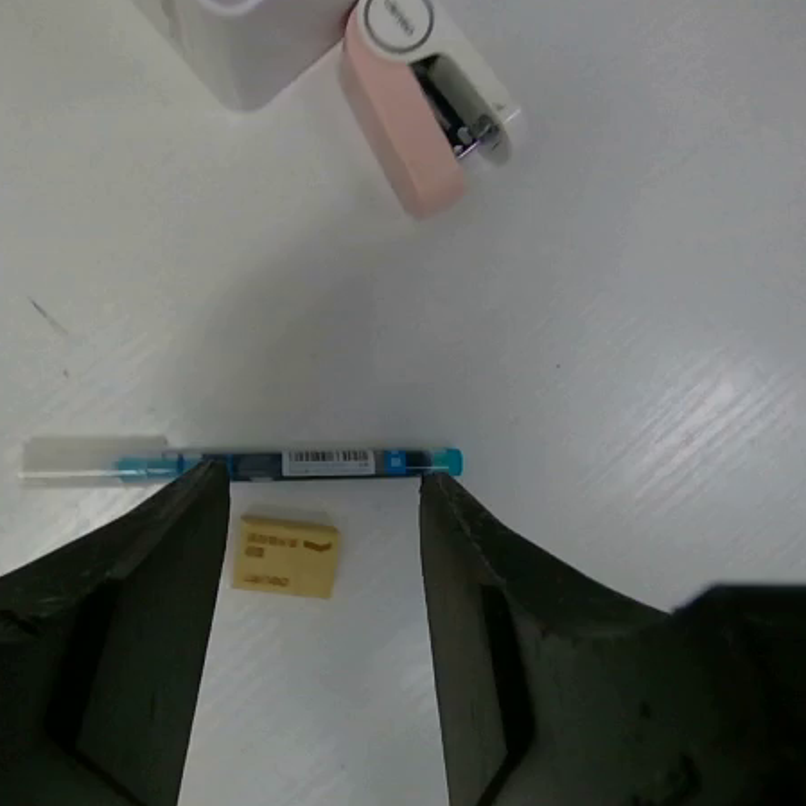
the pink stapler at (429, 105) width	2.1 inches.
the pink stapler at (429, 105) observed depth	8.5 inches.
